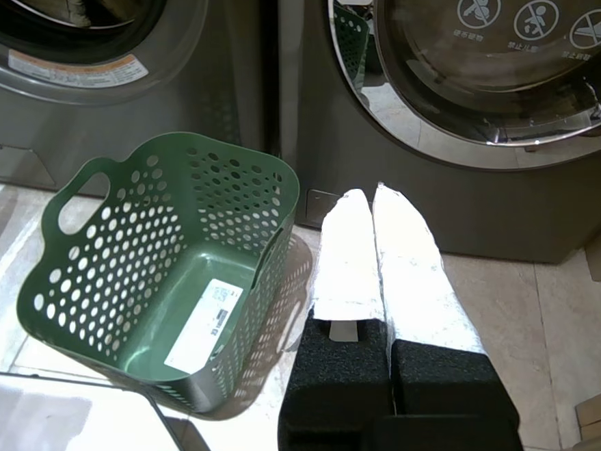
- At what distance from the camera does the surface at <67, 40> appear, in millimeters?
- 774 mm
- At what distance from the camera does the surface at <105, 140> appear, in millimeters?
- 905 mm
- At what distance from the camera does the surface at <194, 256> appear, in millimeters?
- 971 mm
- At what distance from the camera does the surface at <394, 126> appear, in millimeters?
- 710 mm
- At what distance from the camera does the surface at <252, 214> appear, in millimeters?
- 875 mm
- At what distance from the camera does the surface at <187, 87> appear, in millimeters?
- 770 mm
